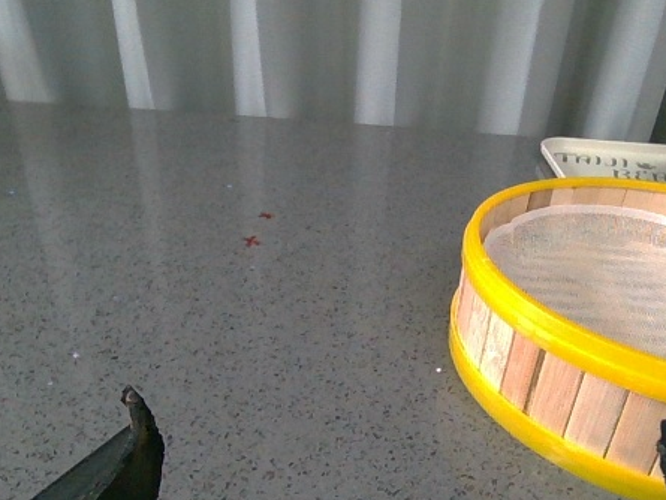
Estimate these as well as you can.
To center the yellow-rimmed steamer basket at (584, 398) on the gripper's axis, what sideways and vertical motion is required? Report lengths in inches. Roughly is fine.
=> right 3, down 3
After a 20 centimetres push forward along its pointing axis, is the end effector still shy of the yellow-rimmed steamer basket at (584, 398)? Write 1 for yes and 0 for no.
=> 0
